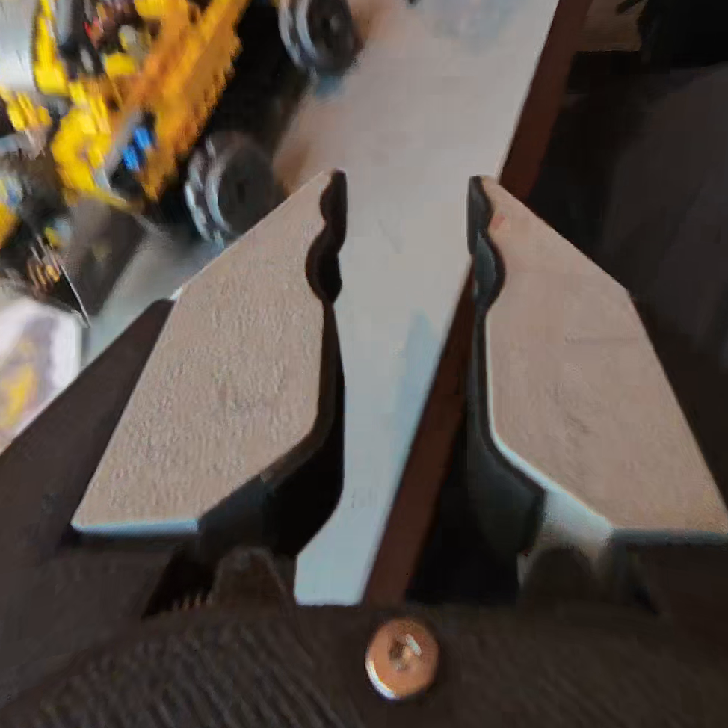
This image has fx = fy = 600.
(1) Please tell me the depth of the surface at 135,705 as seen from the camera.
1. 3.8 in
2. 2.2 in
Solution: 2.
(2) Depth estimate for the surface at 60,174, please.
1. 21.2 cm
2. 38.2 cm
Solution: 1.
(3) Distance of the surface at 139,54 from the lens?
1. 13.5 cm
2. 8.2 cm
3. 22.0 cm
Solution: 3.
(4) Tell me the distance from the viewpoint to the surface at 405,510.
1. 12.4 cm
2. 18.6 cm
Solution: 2.
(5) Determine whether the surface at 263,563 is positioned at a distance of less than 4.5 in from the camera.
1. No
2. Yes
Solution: 2.
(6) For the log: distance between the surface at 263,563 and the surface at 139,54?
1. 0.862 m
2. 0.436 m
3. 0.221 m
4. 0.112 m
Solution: 3.
